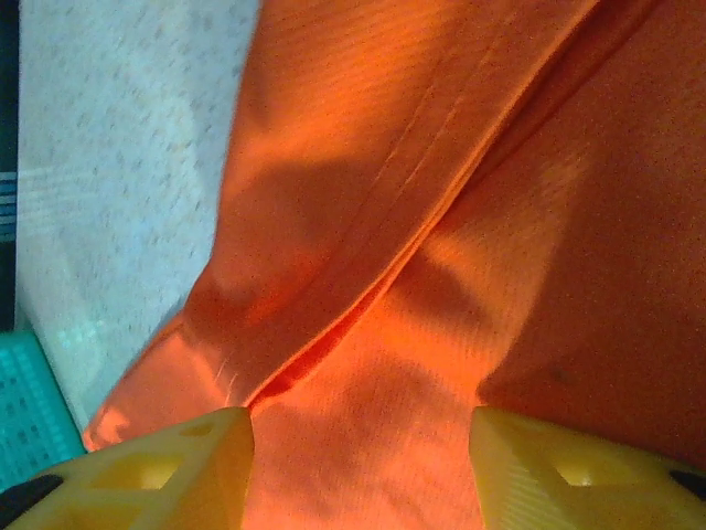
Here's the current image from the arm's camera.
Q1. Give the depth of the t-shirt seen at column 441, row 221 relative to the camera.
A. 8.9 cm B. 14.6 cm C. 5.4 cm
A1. A

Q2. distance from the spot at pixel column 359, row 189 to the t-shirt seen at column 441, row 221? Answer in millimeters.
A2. 21 mm

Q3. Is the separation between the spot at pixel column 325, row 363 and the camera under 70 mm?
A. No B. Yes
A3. A

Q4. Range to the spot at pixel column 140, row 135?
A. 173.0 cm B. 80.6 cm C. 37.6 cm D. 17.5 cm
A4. D

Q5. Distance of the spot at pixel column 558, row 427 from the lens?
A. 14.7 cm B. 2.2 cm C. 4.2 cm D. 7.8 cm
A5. D

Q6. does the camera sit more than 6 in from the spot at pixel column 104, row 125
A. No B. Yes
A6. B

